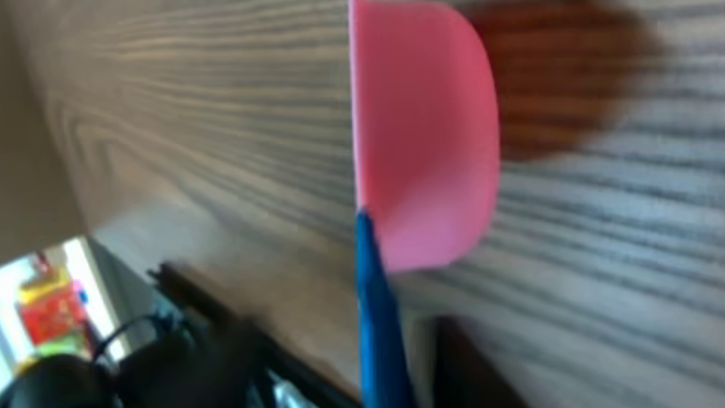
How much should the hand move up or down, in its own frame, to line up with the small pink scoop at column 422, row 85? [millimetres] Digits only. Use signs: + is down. -22
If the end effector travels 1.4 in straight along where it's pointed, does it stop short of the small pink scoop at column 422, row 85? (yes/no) yes
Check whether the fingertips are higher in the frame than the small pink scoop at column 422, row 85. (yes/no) no
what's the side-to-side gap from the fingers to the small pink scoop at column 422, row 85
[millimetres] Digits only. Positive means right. 15
